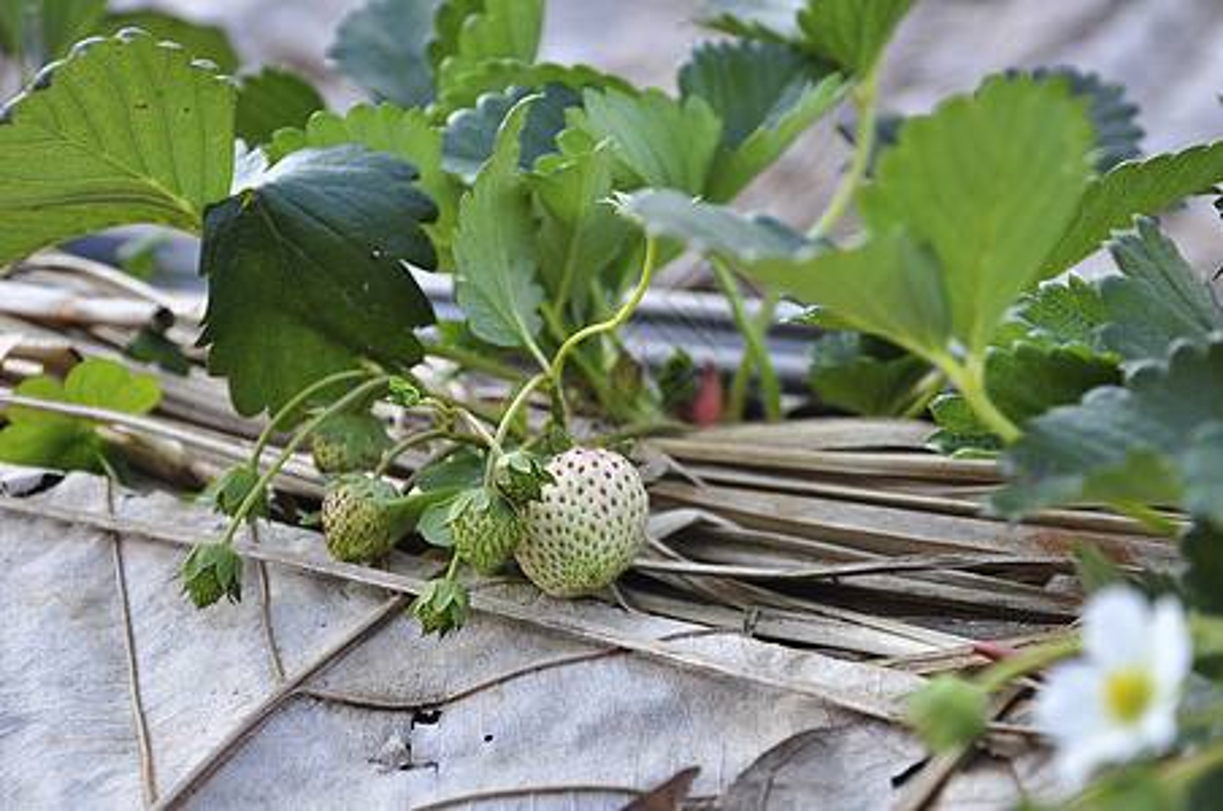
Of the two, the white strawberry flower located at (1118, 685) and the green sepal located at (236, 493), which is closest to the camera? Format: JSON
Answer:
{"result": "white strawberry flower"}
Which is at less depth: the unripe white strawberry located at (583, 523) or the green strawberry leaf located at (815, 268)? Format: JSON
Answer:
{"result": "green strawberry leaf"}
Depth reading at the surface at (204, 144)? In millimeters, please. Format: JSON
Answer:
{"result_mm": 394}
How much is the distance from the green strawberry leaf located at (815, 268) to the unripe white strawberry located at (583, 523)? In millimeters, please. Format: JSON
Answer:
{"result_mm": 103}
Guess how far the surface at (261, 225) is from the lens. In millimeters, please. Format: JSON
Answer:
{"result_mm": 395}
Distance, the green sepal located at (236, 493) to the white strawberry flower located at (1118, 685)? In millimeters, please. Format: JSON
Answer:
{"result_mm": 201}
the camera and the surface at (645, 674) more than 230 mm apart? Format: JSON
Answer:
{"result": true}
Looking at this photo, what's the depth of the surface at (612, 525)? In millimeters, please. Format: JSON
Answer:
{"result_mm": 362}
